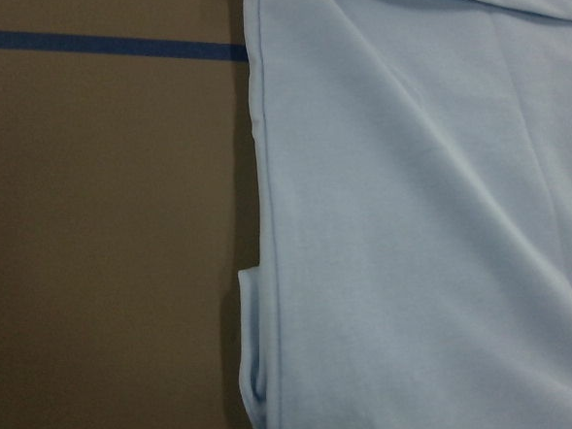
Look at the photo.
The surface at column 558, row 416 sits 19 cm from the camera.
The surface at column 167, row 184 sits 20 cm from the camera.
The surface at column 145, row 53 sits 22 cm from the camera.
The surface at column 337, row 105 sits 22 cm from the camera.
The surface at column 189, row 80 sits 22 cm from the camera.
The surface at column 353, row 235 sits 20 cm from the camera.
